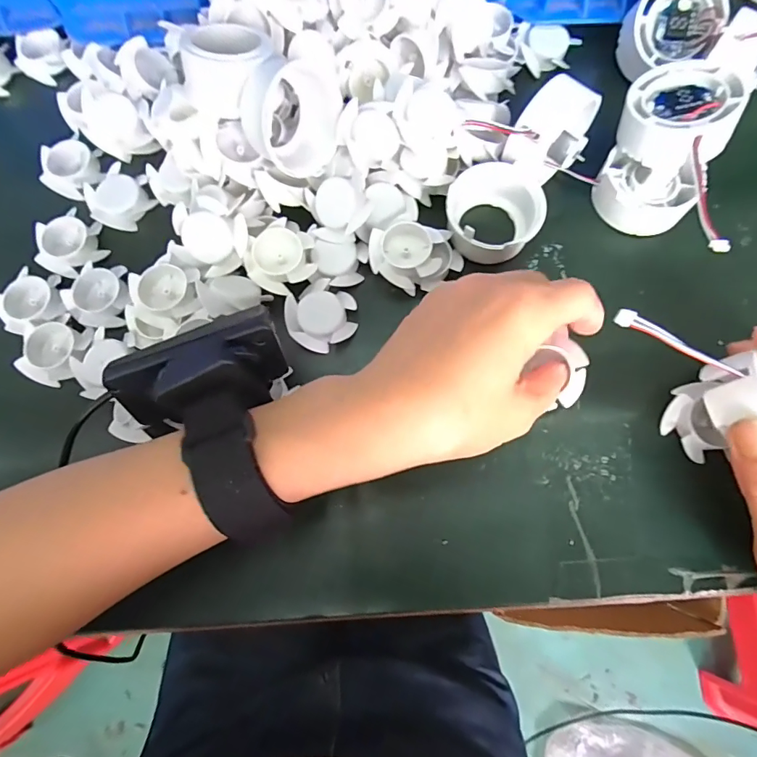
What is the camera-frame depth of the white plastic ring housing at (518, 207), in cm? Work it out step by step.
Opposite edges: (494, 161), (494, 264)
Real size across the view ≈ 6.1 cm
Size in pixels = 264 - 161 = 103 px
Focal length ≈ 440 px
Distance from the camera = focal length * real size / size in pixels = 440 * 6.1 / 103 = 26.1 cm
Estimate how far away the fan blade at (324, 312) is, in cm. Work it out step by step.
Opposite edges: (320, 278), (320, 354)
Real size across the view ≈ 4.4 cm
Size in pixels = 354 - 278 = 76 px
Distance from the camera = focal length * real size / size in pixels = 440 * 4.4 / 76 = 25.5 cm
